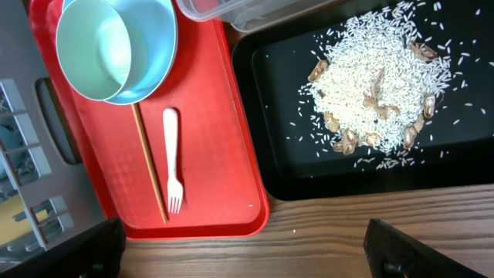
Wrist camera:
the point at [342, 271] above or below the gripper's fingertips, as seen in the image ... below
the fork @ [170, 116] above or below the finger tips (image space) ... above
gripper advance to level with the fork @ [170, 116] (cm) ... 25.3
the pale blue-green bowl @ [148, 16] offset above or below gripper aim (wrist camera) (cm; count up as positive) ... 8.1
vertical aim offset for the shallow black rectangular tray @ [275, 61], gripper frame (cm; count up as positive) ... 3.2
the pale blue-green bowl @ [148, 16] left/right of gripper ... left
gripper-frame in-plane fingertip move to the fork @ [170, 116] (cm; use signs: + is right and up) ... -10.3, -4.5
